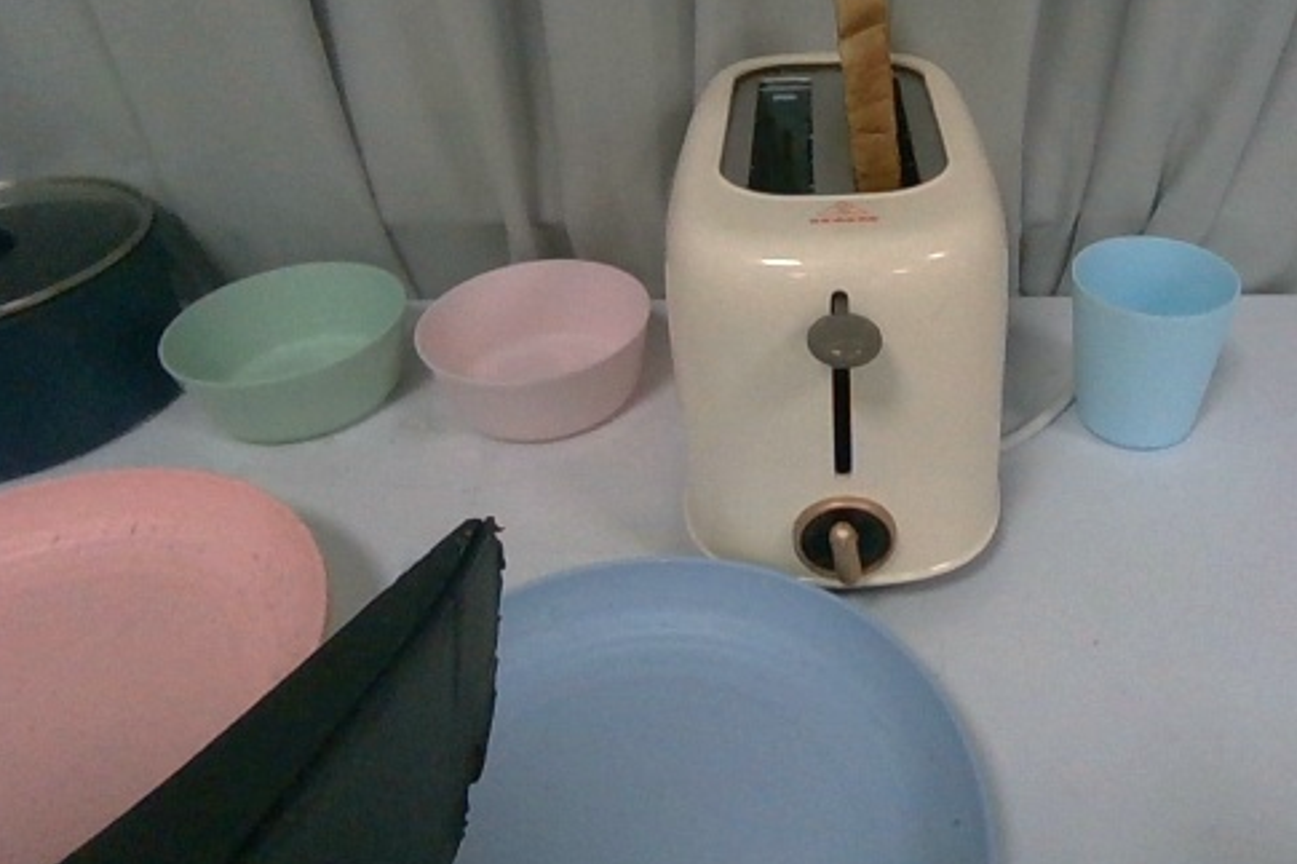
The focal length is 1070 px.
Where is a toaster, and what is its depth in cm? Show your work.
Position in the image: (838, 314)
Opposite edges: (669, 319), (1004, 319)
Apparent span = 1004 - 669 = 335 px
Real span ~ 12.3 cm
Distance = focal length * real span / apparent span = 1070 * 12.3 / 335 = 39.3 cm
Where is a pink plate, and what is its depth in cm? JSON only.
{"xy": [129, 605], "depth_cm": 43.7}
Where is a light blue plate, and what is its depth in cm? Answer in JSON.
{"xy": [718, 739], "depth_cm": 37.8}
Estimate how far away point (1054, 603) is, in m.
0.434
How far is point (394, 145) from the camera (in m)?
0.584
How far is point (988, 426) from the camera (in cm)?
41.1
